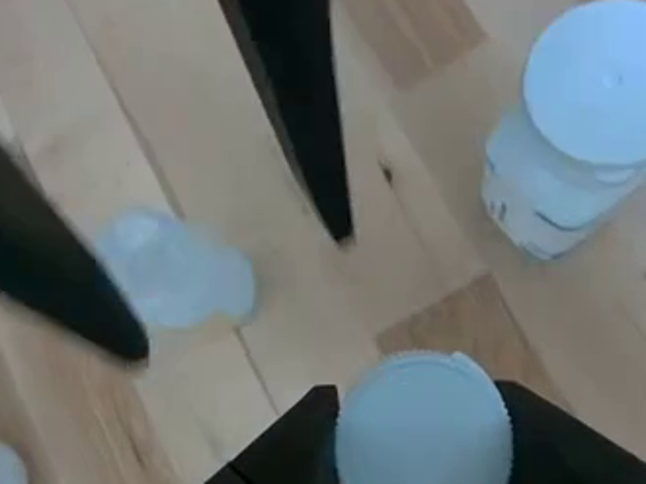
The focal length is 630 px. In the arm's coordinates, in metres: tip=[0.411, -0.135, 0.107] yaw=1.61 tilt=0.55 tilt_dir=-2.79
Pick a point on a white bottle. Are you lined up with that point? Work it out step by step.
White bottle: pixel (182, 276)
Where the gripper would land: (410, 415)
Gap right in the image ≈ -0.068 m
Gap up in the image ≈ 0.038 m
Image right, in the arm's axes = (cos(yaw), sin(yaw)) = (cos(1.61), sin(1.61)) = (-0.039, 0.999)
Image up, in the arm's axes = (-sin(yaw), cos(yaw)) = (-0.999, -0.039)
Move = gap right × image right + gap up × image up = -0.068 × (-0.039, 0.999) + 0.038 × (-0.999, -0.039) = (-0.035, -0.069) m
New position = tip + move = (0.411, -0.135) + (-0.035, -0.069) = (0.376, -0.204) m
Distance to move = √((-0.035)² + (-0.069)²) = 0.077 m
Lined up (within 0.02 m)? 0.077 ≥ 0.02, so no
